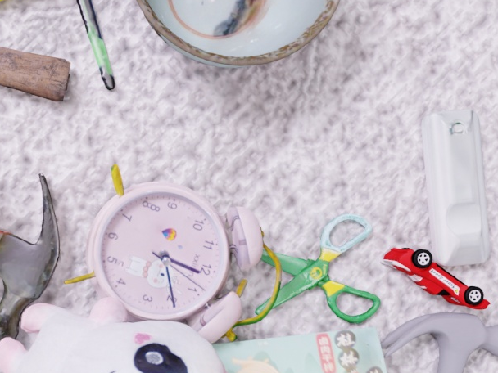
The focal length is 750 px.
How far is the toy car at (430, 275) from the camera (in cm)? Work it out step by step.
Endpoints: (392, 248), (482, 309)
True size ≈ 9.1 cm
Apparent size = √((482 - 392)² + (309 - 248)²) = 109 px
Distance from the camera = focal length × true size / apparent size = 750 × 9.1 / 109 = 62.6 cm
